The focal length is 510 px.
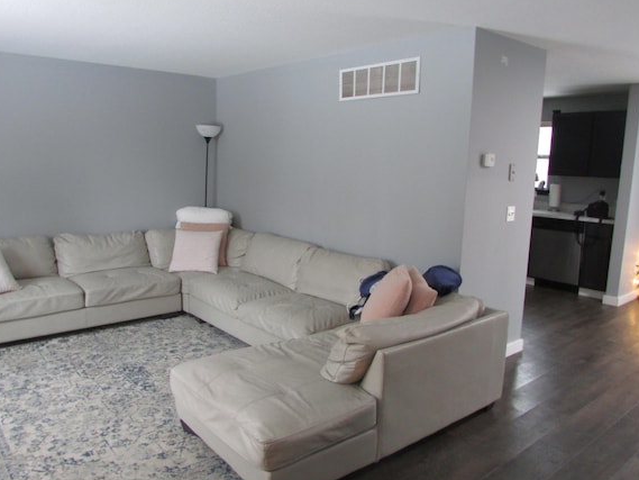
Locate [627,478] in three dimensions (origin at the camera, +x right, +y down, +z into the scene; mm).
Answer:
(1473, 1140, 2496)

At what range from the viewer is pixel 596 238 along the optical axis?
5.84 metres

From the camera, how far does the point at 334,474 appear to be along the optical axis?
224cm

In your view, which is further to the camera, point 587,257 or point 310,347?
point 587,257

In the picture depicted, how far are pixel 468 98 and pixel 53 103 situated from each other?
12.0 feet

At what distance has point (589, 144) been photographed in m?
5.95

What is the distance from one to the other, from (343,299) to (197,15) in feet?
7.00

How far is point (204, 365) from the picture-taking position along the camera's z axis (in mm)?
2617

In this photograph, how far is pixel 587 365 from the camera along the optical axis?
391cm

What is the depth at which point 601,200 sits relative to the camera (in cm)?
610

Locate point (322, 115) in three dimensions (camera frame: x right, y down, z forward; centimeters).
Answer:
(3, -105, 434)

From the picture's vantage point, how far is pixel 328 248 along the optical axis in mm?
4440

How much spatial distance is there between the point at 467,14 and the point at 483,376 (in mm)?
2021

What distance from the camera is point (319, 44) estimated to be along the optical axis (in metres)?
3.79

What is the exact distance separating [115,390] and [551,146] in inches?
219

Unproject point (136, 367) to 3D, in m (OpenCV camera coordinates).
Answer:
(-1.27, 0.88, 3.55)

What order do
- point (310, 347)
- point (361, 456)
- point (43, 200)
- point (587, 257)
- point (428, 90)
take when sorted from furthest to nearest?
point (587, 257), point (43, 200), point (428, 90), point (310, 347), point (361, 456)

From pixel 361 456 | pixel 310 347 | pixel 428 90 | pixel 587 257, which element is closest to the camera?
pixel 361 456

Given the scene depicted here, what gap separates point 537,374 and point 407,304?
1487mm

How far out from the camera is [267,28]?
11.0 ft

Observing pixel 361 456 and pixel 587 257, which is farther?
pixel 587 257

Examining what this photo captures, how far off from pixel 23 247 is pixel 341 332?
3257mm

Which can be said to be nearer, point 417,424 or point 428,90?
point 417,424
